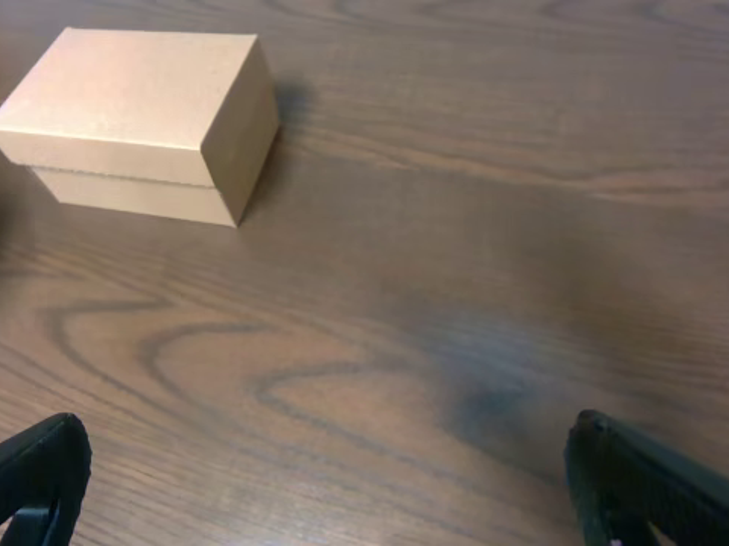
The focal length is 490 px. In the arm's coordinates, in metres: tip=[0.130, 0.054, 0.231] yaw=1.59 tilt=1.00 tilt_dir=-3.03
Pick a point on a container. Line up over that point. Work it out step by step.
Container: at (137, 122)
Where the gripper would land: (380, 540)
Error right in the picture ≈ -0.161 m
Error up in the picture ≈ 0.270 m
Picture right, in the arm's axes = (cos(yaw), sin(yaw)) = (cos(1.59), sin(1.59)) = (-0.019, 1.000)
Picture up, in the arm's axes = (-sin(yaw), cos(yaw)) = (-1.000, -0.019)
Move = error right × picture right + error up × picture up = -0.161 × (-0.019, 1.000) + 0.270 × (-1.000, -0.019) = (-0.267, -0.166) m
New position = tip + move = (0.130, 0.054) + (-0.267, -0.166) = (-0.137, -0.112) m
Distance to move = √((-0.267)² + (-0.166)²) = 0.314 m
Lined up before the move (within 0.02 m)? 0.314 ≥ 0.02, so no
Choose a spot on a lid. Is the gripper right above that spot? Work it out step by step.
Lid: at (131, 91)
Where the gripper would land: (380, 540)
Error right in the picture ≈ -0.174 m
Error up in the picture ≈ 0.306 m
Picture right, in the arm's axes = (cos(yaw), sin(yaw)) = (cos(1.59), sin(1.59)) = (-0.019, 1.000)
Picture up, in the arm's axes = (-sin(yaw), cos(yaw)) = (-1.000, -0.019)
Move = error right × picture right + error up × picture up = -0.174 × (-0.019, 1.000) + 0.306 × (-1.000, -0.019) = (-0.303, -0.180) m
New position = tip + move = (0.130, 0.054) + (-0.303, -0.180) = (-0.173, -0.126) m
Distance to move = √((-0.303)² + (-0.180)²) = 0.352 m
Lined up (within 0.02 m)? 0.352 ≥ 0.02, so no
